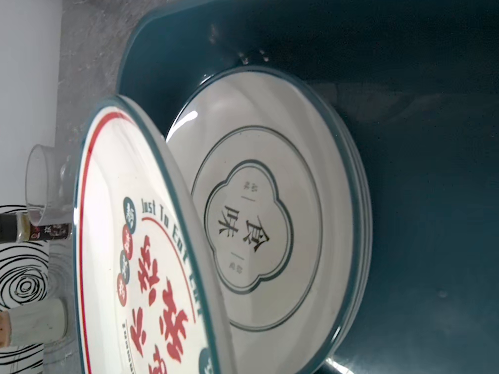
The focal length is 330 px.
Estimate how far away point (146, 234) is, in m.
0.15
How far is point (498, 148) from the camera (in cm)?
15.1
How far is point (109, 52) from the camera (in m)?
0.45
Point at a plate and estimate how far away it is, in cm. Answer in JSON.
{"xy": [260, 145], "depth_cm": 21.7}
